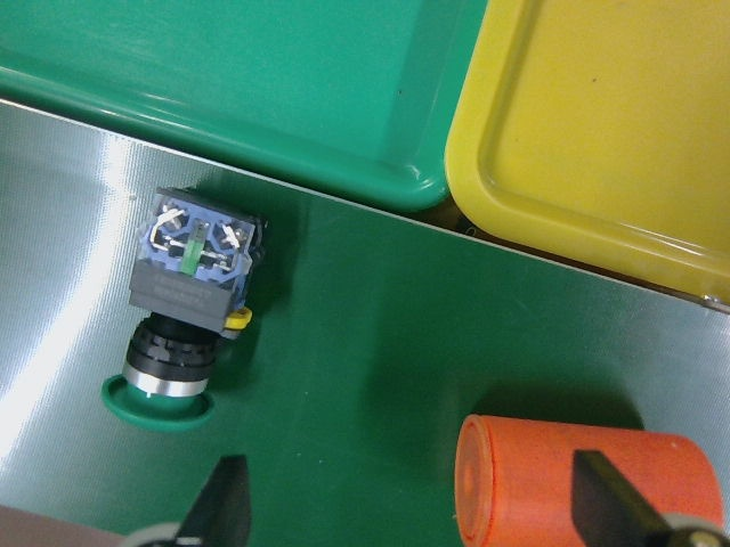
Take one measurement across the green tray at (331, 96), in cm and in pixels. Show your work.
Real span ≈ 18.8 cm
Edges: (31, 105), (454, 105)
Apparent span = 454 − 31 = 423 px
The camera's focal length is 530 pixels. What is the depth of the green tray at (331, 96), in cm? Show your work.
Depth = focal length × real span / apparent span = 530 × 18.8 / 423 = 23.6 cm
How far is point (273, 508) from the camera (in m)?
0.210
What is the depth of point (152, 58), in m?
0.252
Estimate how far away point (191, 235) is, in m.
0.174
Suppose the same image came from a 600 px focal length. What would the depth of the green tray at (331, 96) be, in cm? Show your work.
Depth = focal length × real span / apparent span = 600 × 18.8 / 423 = 26.7 cm
